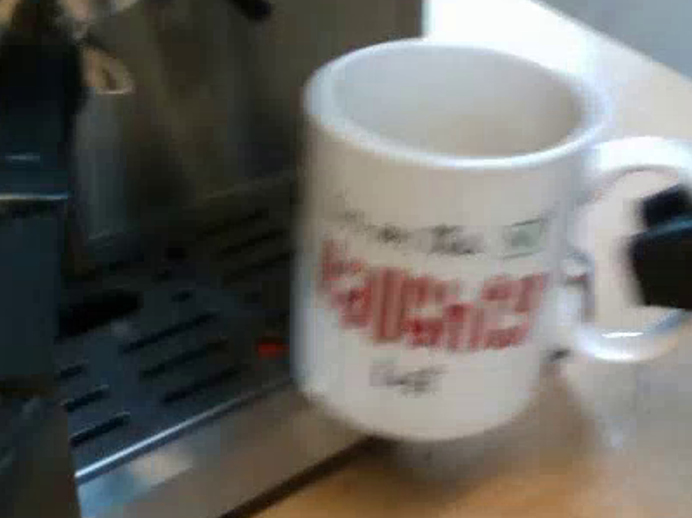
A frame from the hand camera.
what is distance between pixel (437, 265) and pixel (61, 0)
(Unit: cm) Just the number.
12.3

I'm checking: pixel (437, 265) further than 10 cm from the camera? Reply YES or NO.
YES

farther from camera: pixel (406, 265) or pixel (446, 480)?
pixel (446, 480)

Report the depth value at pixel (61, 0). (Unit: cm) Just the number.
28.2

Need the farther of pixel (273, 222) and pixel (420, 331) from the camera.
pixel (273, 222)

